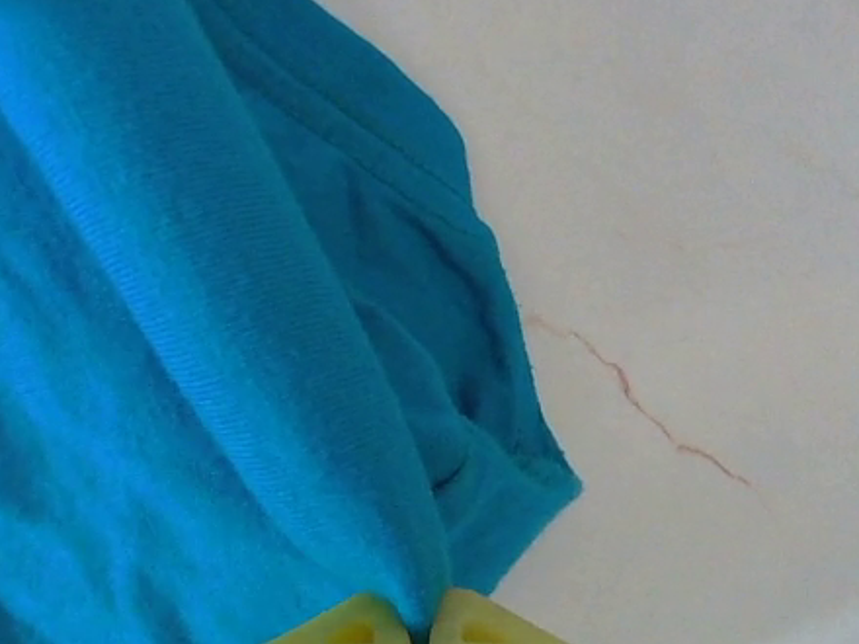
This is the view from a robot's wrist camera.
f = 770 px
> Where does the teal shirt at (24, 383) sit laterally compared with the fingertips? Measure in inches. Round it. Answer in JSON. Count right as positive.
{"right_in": -3}
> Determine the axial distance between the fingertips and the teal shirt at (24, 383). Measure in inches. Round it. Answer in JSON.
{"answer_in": 2}
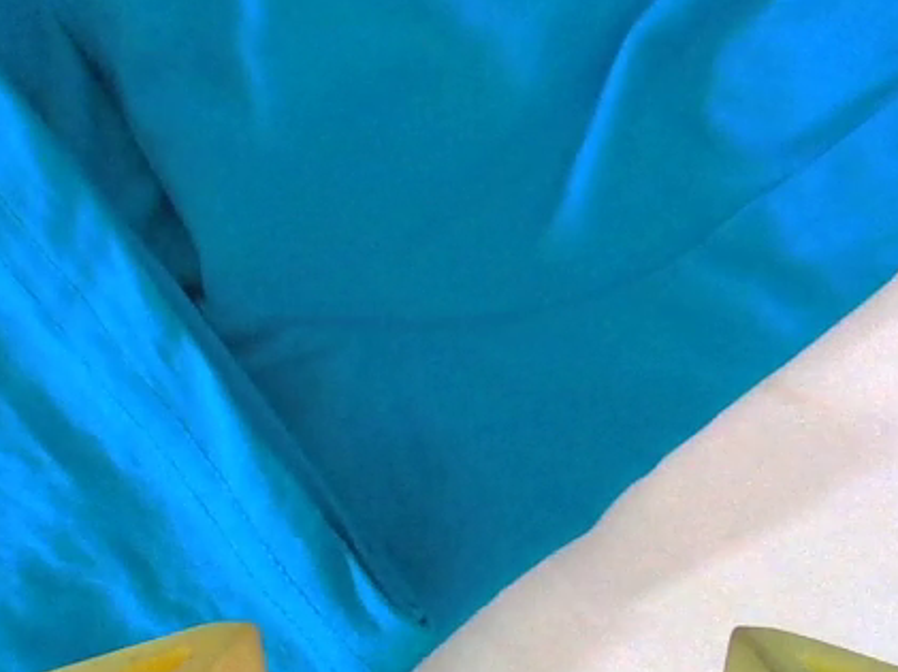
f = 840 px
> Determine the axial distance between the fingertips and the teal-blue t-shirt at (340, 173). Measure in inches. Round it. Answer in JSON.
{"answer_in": 5}
